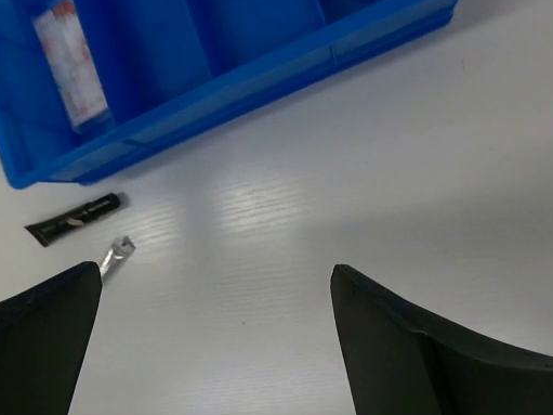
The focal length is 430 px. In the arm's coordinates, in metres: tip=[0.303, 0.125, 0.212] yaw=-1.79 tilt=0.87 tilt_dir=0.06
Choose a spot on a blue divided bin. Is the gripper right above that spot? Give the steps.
Blue divided bin: at (224, 40)
Where the gripper would land: (304, 232)
Gap right in the picture ≈ -0.064 m
Gap up in the picture ≈ 0.156 m
Picture right, in the arm's axes = (cos(yaw), sin(yaw)) = (cos(-1.79), sin(-1.79)) = (-0.217, -0.976)
Picture up, in the arm's axes = (-sin(yaw), cos(yaw)) = (0.976, -0.217)
Move = gap right · picture right + gap up · picture up = -0.064 · (-0.217, -0.976) + 0.156 · (0.976, -0.217) = (0.166, 0.029) m
New position = tip + move = (0.303, 0.125) + (0.166, 0.029) = (0.469, 0.154) m
Length of the move = √(0.166² + 0.029²) = 0.169 m
Lined up (within 0.02 m)? 0.169 ≥ 0.02, so no
